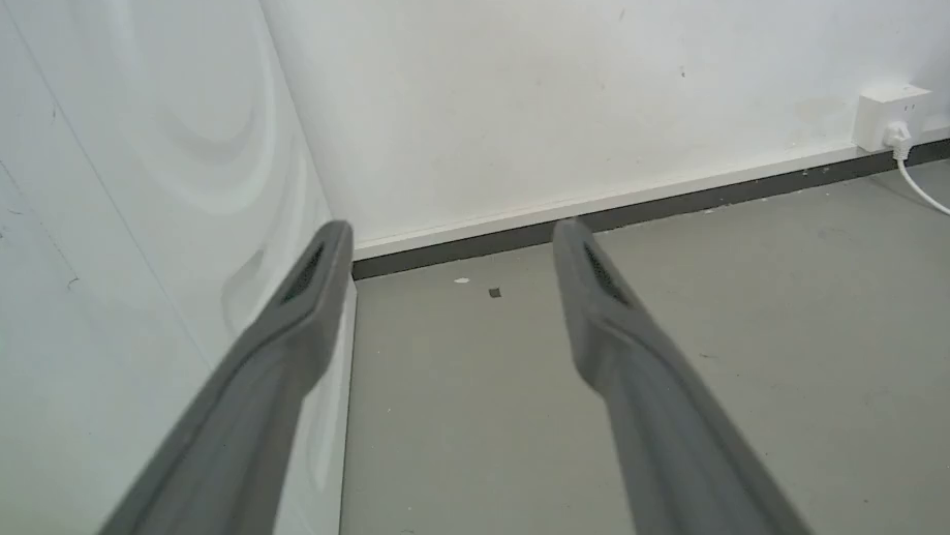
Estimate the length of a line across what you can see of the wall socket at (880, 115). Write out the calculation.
Actual span ≈ 10.2 cm
Edges: (856, 111), (922, 124)
Apparent span = sqrt((922 - 856)^2 + (124 - 111)^2) = 67 px
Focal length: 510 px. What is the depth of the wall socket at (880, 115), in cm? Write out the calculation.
Depth = focal length * actual span / apparent span = 510 * 10.2 / 67 = 77.6 cm
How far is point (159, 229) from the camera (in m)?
0.31
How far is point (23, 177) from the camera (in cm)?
21.0
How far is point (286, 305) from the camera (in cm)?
8.7
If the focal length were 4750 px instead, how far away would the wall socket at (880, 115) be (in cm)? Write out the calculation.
Depth = focal length * actual span / apparent span = 4750 * 10.2 / 67 = 723.1 cm
